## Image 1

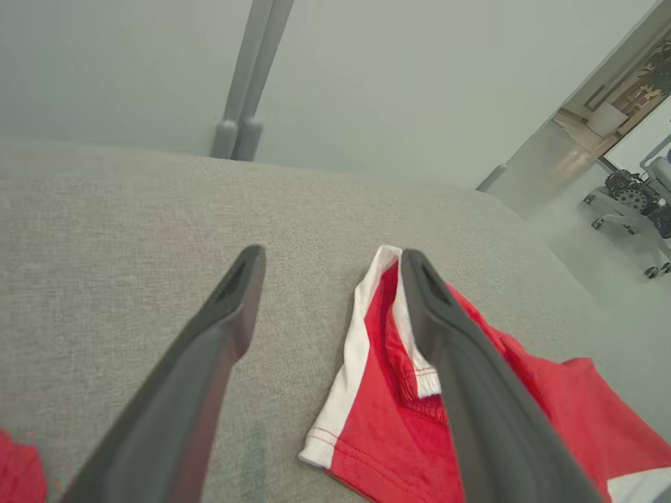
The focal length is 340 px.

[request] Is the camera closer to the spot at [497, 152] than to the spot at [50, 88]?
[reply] No.
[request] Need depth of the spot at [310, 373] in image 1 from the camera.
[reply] I'd estimate 222 millimetres.
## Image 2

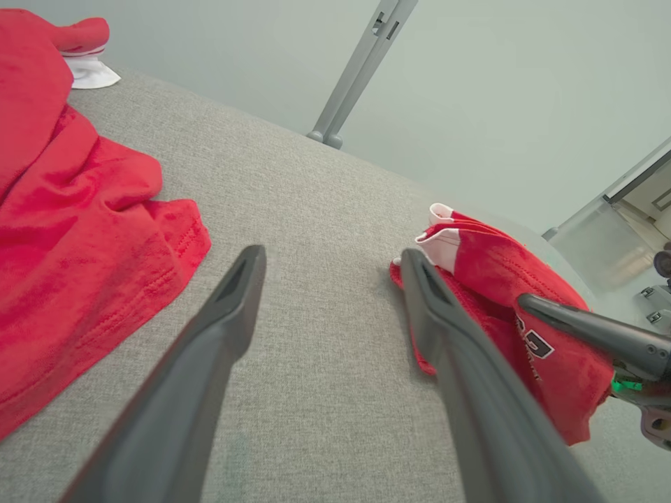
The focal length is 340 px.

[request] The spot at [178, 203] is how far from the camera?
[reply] Depth: 206 millimetres.
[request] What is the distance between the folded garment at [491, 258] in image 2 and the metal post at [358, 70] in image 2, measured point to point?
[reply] They're about 556 millimetres apart.
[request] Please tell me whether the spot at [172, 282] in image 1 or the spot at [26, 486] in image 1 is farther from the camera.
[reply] The spot at [172, 282] in image 1, I'd say.
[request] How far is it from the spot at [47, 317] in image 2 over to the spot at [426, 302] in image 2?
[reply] Around 146 millimetres, point to point.
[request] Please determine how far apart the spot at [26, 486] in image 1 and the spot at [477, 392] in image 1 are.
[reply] Estimated: 173 millimetres.
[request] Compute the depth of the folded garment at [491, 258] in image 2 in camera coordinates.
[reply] It's about 216 millimetres away.
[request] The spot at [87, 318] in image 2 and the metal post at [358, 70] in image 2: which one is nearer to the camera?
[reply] the spot at [87, 318] in image 2
